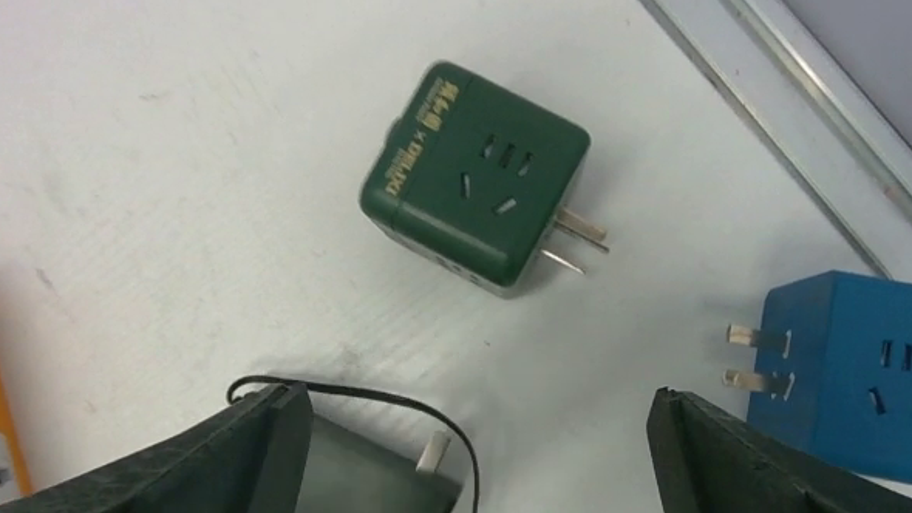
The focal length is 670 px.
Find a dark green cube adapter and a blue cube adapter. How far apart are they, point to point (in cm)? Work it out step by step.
Dark green cube adapter: at (478, 180), depth ≈ 20.6 cm
Blue cube adapter: at (892, 380), depth ≈ 19.5 cm
Gap in the image plane ≈ 13.6 cm
Depth gap = 20.6 - 19.5 = 1.1 cm
Total distance = √(gap in the image plane² + depth gap²) = √(13.6² + 1.1²) = 13.6 cm
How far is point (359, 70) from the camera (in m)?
0.27
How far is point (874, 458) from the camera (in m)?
0.19
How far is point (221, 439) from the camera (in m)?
0.11
